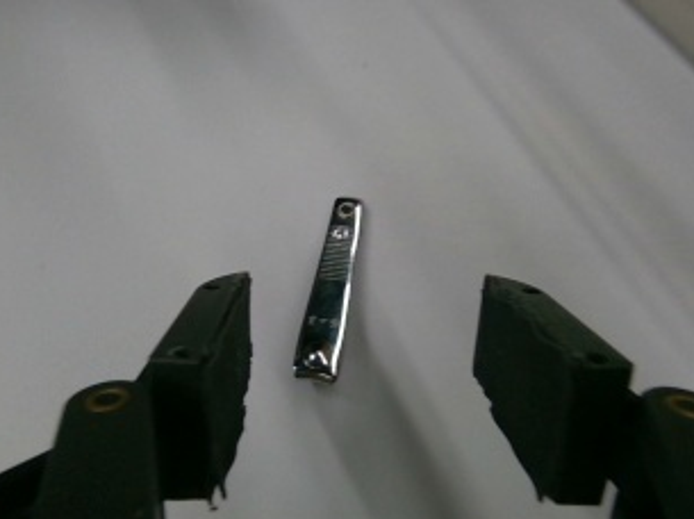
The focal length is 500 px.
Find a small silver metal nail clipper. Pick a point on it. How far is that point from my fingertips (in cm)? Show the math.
Where the fingertips would meet: pixel (354, 301), depth ~ 11.2 cm
Small silver metal nail clipper: pixel (331, 287), depth ~ 14.3 cm
Ahead = object depth - fingertip depth = 14.3 - 11.2 = 3.1 cm
Right of the fingertips ~ -0.4 cm
Down from the fingertips ~ -0.2 cm
Distance = sqrt(ahead**2 + right**2 + down**2) = sqrt(3.1**2 + (-0.4)**2 + (-0.2)**2) = 3.1 cm
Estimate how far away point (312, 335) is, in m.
0.137
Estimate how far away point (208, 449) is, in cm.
7.1
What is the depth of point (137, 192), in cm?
17.2
